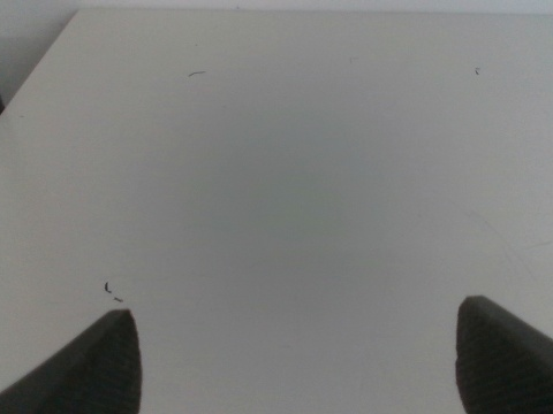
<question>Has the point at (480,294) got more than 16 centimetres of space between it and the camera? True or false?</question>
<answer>true</answer>
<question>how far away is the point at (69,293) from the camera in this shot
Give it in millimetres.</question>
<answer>273 millimetres</answer>
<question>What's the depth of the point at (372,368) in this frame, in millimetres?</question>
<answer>239 millimetres</answer>
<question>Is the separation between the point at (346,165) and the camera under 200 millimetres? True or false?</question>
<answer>false</answer>
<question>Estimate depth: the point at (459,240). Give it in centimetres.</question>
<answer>30.2 centimetres</answer>
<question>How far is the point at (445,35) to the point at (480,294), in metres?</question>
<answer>0.344 metres</answer>
